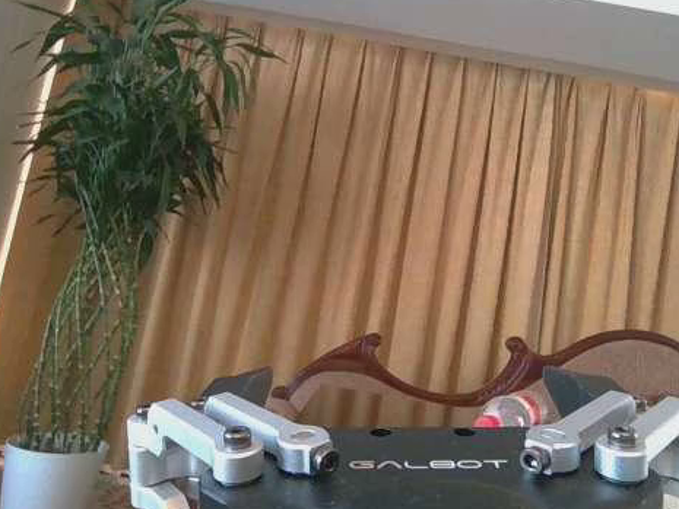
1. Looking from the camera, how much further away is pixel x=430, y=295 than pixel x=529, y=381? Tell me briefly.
About 0.69 meters.
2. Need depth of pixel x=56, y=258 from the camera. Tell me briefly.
2.93 meters or so.
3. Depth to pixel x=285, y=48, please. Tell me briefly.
Depth: 2.93 meters.
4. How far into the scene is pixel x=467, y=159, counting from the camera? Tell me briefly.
Somewhere near 2.83 meters.
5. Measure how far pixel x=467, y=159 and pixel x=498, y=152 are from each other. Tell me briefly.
Estimated: 0.16 meters.
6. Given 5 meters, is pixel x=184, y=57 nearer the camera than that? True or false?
True
